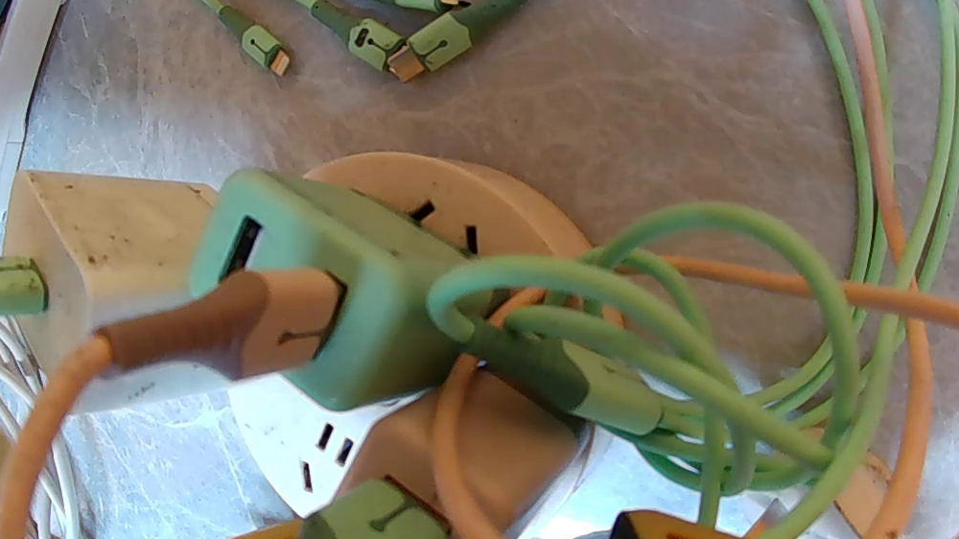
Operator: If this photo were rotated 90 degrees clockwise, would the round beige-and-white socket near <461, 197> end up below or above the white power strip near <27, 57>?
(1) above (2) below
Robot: (2)
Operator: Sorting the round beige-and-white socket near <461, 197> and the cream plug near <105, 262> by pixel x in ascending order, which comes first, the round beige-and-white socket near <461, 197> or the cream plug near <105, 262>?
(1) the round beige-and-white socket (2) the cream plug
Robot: (2)
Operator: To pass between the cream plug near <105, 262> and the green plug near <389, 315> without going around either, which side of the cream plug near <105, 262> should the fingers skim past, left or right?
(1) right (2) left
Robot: (1)
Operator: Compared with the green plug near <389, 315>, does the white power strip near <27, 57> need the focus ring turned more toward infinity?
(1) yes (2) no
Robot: (1)
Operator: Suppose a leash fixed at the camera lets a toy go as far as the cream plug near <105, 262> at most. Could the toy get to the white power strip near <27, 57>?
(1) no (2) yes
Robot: (1)
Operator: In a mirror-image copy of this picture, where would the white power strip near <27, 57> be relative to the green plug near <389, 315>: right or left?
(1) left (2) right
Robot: (2)
